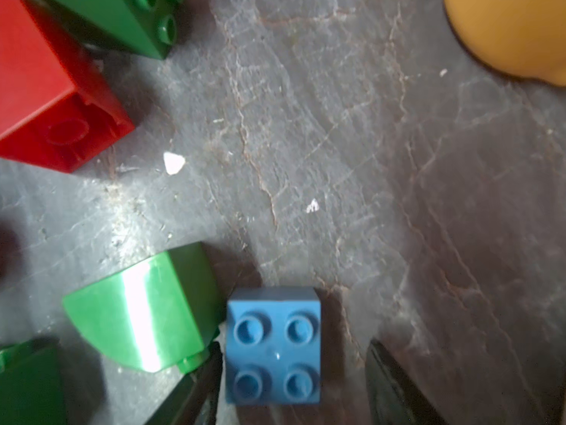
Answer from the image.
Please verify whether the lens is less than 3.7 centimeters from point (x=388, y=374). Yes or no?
no
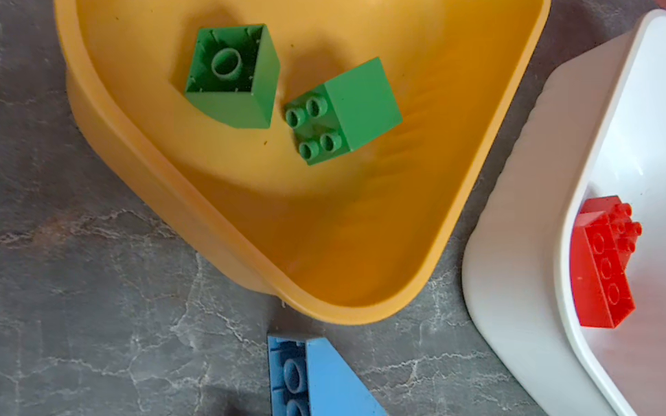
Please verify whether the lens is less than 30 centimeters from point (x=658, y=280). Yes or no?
no
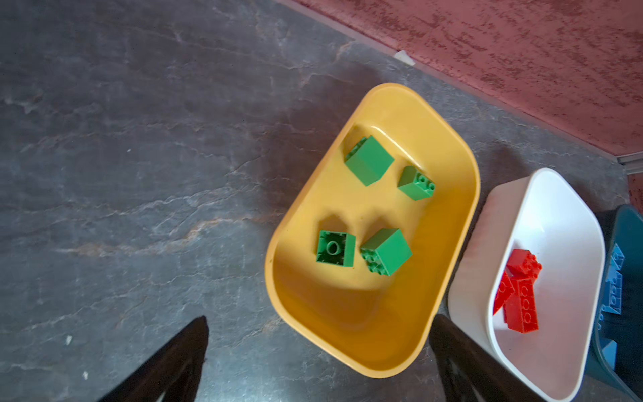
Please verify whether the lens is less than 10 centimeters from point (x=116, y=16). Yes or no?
no
